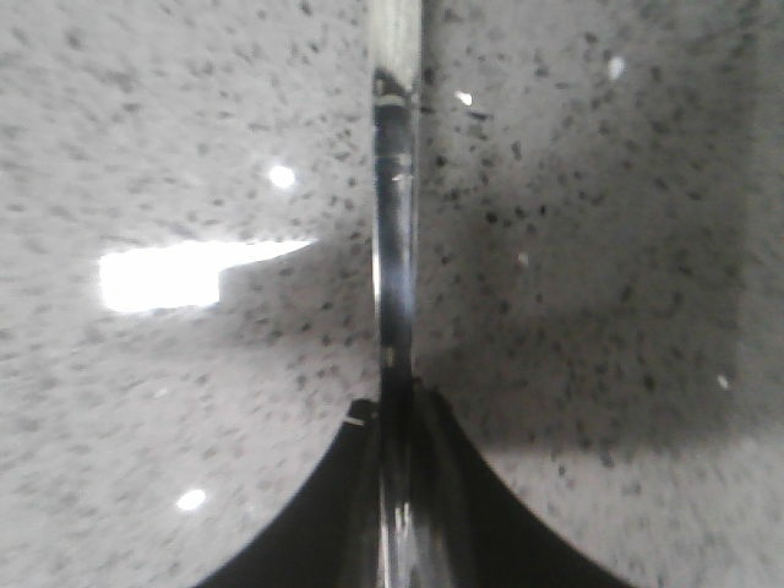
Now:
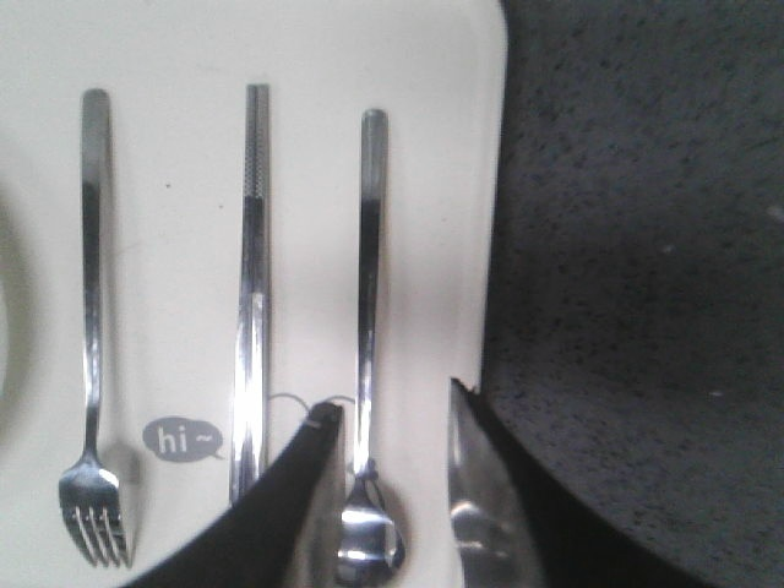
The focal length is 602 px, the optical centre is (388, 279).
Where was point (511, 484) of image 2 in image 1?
on the gripper
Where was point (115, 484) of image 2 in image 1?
out of view
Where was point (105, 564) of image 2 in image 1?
out of view
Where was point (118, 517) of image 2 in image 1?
out of view
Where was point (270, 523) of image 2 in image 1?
on the gripper
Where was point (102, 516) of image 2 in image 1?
out of view
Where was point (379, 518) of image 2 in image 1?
out of view
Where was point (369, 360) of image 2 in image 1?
out of view
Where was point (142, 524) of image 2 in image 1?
out of view
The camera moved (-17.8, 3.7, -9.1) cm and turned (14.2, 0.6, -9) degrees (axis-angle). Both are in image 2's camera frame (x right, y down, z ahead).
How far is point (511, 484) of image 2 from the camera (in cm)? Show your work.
In image 1: it moves with the camera, so can't triangulate
Depth ≈ 8.2 cm
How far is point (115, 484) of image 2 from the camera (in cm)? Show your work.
In image 1: out of view, so can't triangulate
Depth ≈ 22.4 cm
